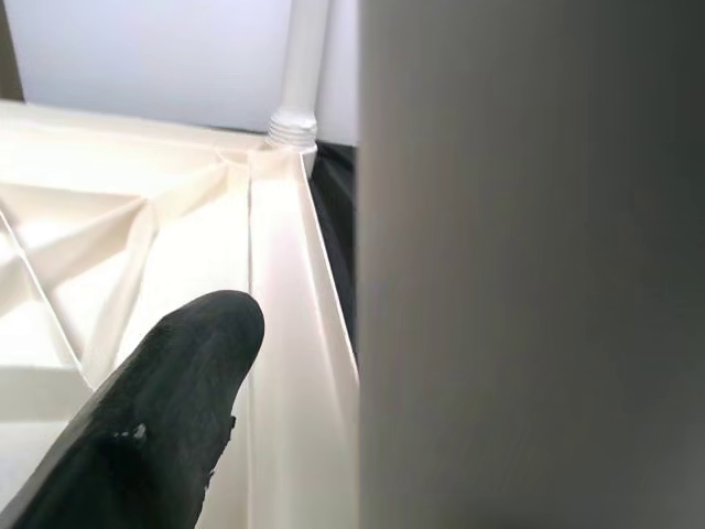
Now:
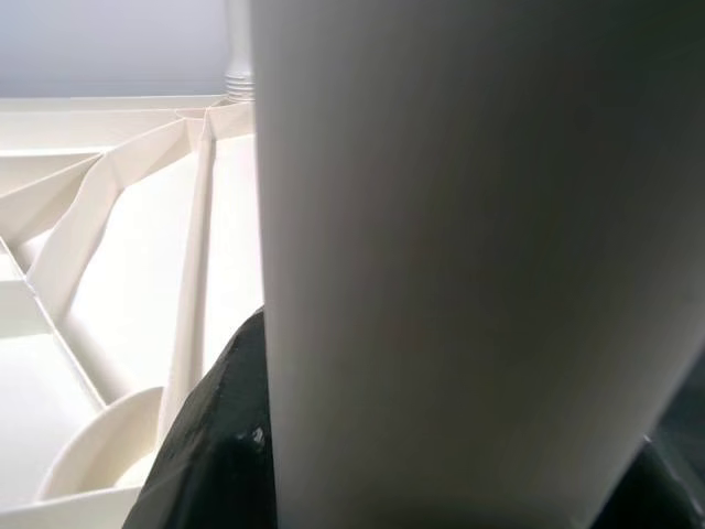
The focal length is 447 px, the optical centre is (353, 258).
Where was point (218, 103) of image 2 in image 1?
[260, 145]
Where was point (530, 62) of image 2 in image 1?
out of view
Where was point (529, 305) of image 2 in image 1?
out of view
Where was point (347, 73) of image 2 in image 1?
out of view
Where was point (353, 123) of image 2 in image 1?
out of view
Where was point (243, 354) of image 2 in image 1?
on the gripper
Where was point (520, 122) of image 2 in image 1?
out of view
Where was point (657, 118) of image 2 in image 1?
out of view
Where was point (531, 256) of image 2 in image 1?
out of view
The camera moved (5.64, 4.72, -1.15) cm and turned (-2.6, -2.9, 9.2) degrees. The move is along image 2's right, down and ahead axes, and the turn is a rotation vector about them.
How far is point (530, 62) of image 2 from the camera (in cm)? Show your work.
Match in image 1: out of view, so can't triangulate
Depth by eye ~ 4.0 cm
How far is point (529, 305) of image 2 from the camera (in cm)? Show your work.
Match in image 1: out of view, so can't triangulate
Depth by eye ~ 5.0 cm
